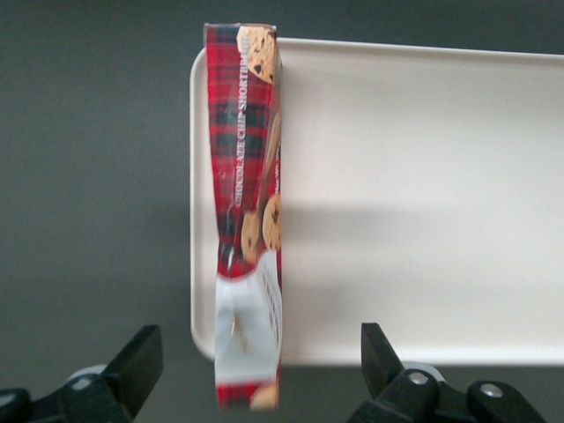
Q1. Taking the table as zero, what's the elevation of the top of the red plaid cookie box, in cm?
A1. 8.3 centimetres

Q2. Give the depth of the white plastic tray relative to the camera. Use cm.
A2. 28.5 centimetres

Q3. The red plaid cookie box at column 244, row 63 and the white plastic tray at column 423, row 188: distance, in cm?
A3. 18.0 centimetres

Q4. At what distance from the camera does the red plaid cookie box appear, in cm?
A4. 18.8 centimetres

